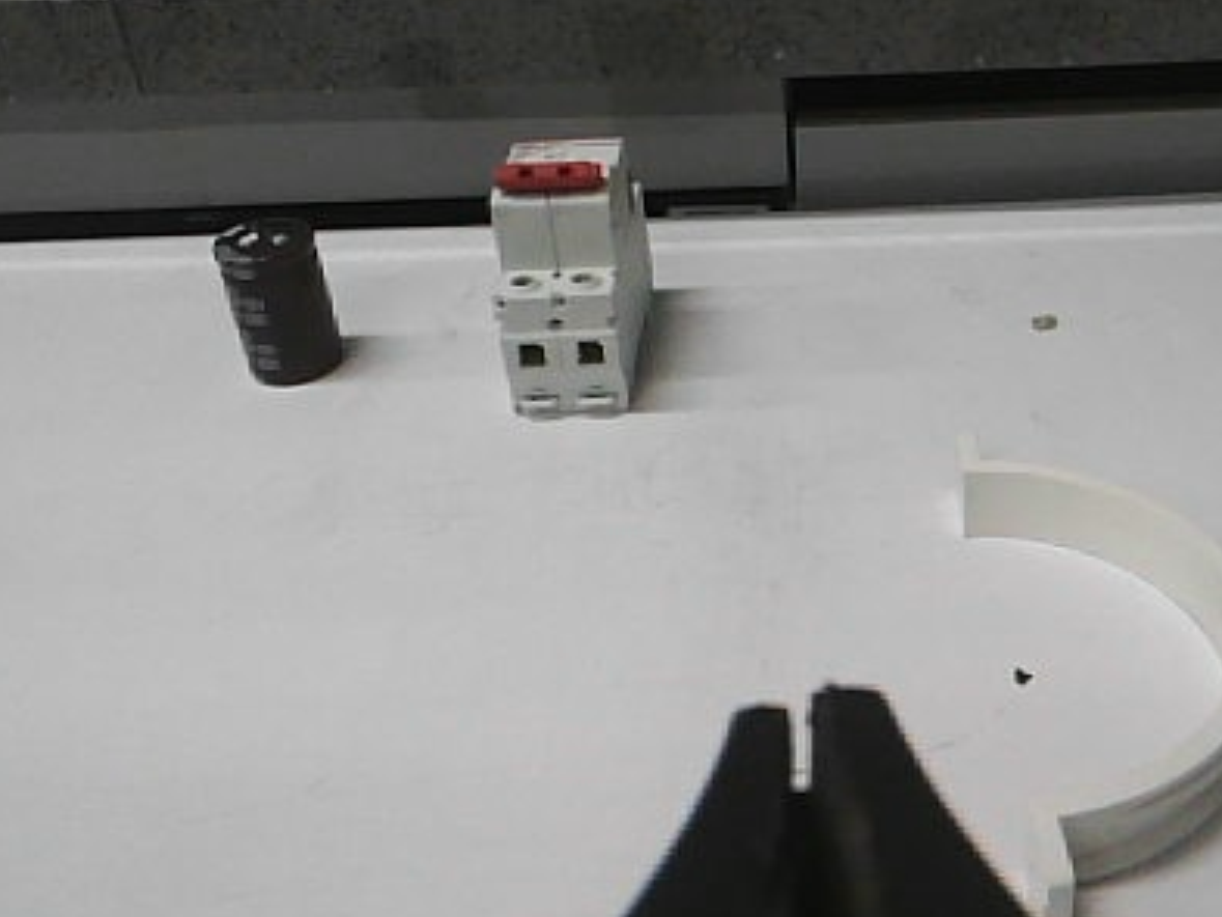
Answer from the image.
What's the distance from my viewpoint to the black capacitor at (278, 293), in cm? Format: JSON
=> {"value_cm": 47.2}
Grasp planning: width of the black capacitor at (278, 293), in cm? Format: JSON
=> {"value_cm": 2.8}
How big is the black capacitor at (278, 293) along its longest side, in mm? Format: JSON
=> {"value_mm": 51}
